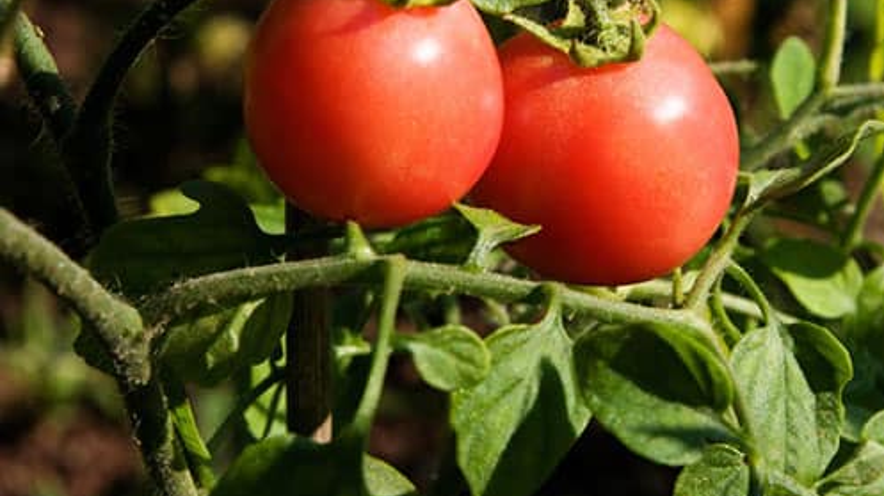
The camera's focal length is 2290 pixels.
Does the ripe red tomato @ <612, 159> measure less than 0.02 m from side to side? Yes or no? no
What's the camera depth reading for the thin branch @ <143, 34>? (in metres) Its depth is about 0.430 m.
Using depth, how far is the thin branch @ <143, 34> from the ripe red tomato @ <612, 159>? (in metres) The distance is about 0.091 m.
